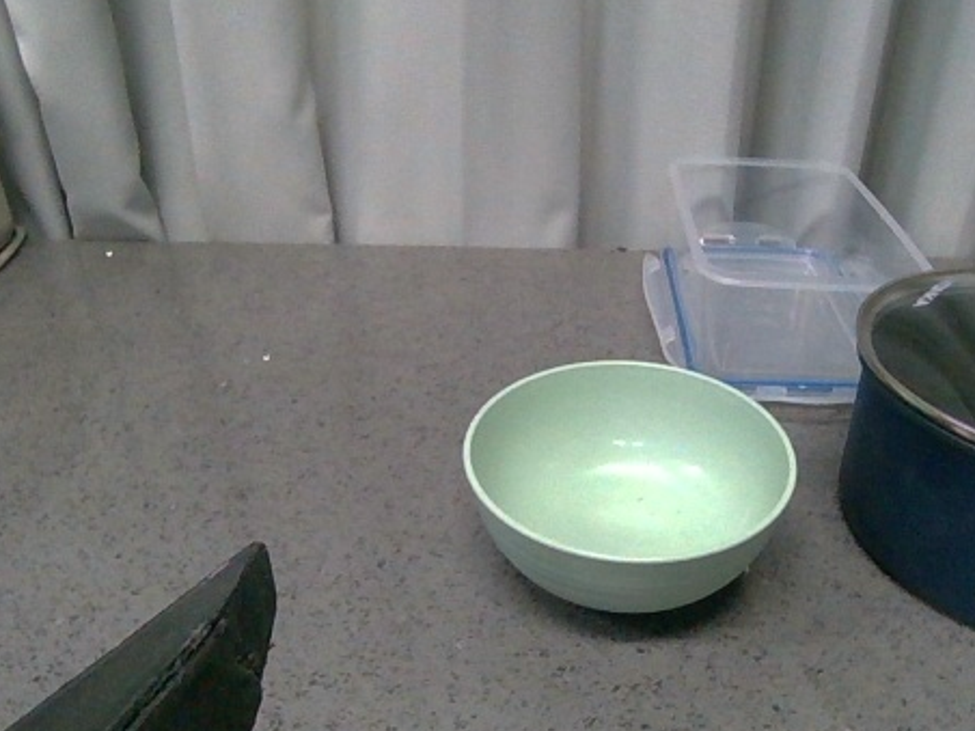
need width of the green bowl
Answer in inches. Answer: 5.1 inches
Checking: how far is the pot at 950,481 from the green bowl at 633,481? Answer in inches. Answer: 5.6 inches
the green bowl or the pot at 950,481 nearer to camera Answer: the pot
